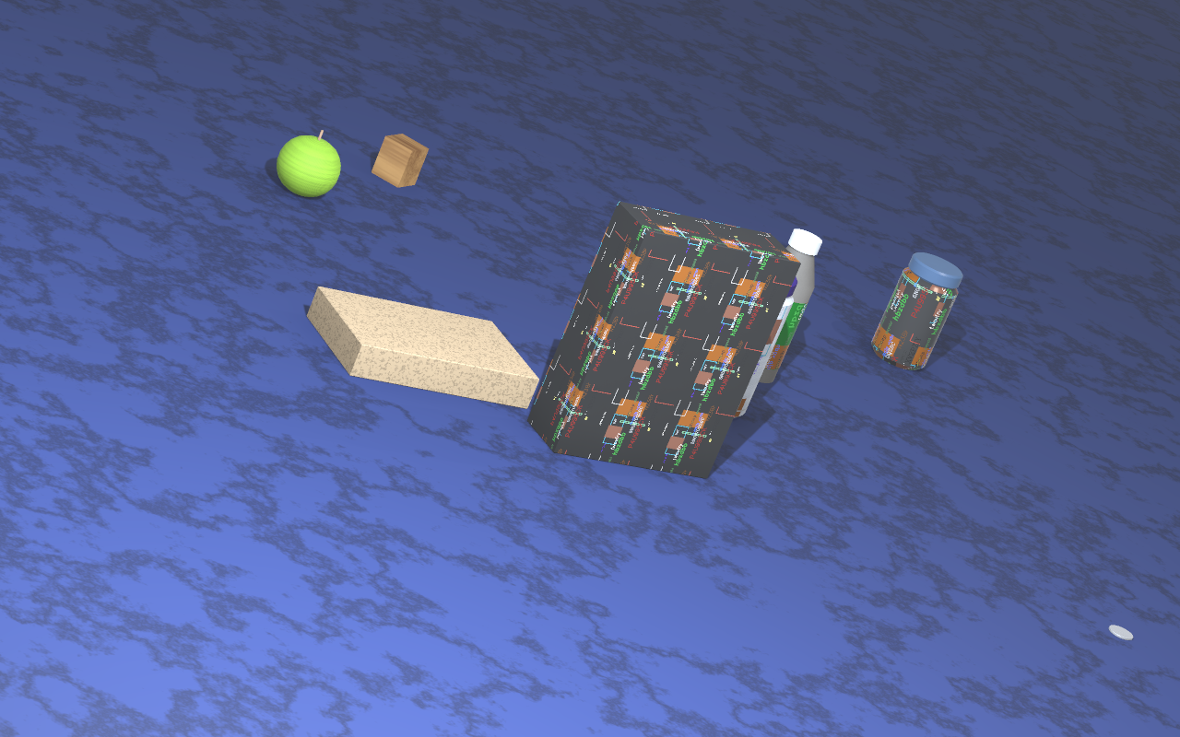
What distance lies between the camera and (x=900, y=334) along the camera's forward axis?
3.745 meters

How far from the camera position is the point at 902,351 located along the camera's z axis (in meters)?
3.748

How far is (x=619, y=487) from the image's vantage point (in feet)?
10.348

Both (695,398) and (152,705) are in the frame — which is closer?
(152,705)

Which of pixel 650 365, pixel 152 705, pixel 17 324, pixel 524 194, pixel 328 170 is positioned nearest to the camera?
pixel 152 705

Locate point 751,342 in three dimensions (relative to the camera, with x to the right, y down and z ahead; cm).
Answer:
(14.0, -2.3, 320.2)

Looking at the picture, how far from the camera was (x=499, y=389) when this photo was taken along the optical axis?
10.560ft

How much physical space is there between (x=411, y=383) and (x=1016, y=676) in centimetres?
57.4

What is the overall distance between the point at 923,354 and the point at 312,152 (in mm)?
681

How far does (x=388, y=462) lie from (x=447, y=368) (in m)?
0.200

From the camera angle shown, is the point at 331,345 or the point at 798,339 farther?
the point at 798,339

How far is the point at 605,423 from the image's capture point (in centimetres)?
317.7

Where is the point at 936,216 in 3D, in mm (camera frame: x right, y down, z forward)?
(408, -180, 4349)

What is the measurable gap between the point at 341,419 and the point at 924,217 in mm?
1418

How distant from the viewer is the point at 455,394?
10.510ft

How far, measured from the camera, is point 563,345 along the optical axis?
3183 mm

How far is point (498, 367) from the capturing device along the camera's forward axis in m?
3.218
